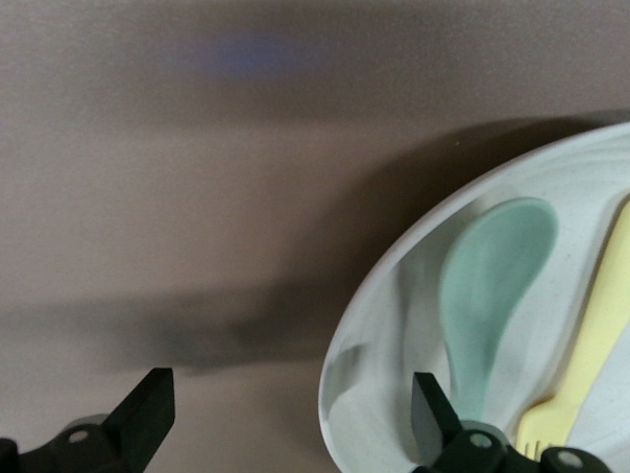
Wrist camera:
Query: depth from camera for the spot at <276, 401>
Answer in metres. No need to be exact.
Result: 0.17 metres
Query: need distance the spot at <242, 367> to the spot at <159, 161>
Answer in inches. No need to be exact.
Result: 3 inches
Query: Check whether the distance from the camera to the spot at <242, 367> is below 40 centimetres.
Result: yes
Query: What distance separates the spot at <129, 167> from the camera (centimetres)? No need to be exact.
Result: 12 centimetres
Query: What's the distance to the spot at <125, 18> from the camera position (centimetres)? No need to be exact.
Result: 10 centimetres
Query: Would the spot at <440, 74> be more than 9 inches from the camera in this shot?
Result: no
